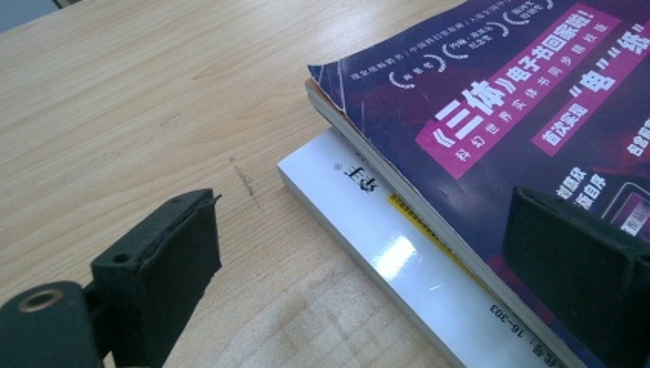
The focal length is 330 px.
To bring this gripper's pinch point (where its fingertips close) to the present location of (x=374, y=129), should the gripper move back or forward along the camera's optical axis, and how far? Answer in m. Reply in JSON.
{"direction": "forward", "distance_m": 0.023}

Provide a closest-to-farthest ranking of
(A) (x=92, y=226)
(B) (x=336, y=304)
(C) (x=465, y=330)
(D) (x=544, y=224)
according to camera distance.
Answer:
(D) (x=544, y=224) < (C) (x=465, y=330) < (B) (x=336, y=304) < (A) (x=92, y=226)

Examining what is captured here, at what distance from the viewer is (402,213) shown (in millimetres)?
135

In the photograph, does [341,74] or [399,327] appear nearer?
[399,327]

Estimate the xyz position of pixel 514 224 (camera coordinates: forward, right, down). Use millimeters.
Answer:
(86, 49, 10)

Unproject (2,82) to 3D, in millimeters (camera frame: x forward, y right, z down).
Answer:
(248, -243, -77)

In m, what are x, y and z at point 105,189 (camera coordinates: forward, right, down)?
(0.183, -0.123, 0.003)

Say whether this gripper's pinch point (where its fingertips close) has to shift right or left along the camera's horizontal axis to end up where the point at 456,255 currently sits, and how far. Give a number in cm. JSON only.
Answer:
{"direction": "right", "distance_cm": 3.7}

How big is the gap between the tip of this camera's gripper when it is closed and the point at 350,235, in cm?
2.4

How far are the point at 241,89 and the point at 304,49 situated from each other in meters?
0.053

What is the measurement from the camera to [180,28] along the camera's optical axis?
26.1cm

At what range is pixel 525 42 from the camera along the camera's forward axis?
16.2 cm

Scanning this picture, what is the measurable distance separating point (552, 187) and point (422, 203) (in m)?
0.047

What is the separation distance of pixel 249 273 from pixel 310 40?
167 millimetres

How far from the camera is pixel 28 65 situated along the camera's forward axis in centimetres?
25.7

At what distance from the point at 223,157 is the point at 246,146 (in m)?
0.014

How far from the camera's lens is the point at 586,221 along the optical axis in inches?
2.72

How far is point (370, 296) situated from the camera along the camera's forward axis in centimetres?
13.7

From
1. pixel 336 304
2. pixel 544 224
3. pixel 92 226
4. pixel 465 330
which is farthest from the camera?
pixel 92 226

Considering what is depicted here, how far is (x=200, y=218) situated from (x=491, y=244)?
9.0 cm

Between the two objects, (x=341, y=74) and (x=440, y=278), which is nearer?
(x=440, y=278)

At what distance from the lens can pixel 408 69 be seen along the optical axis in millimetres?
157

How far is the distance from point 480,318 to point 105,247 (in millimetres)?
170

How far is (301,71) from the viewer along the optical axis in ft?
0.712

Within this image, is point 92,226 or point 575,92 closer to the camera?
point 575,92

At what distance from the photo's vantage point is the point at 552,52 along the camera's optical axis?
0.156 m

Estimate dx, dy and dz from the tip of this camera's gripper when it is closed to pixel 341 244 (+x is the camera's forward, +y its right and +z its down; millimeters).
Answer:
(34, -3, 19)
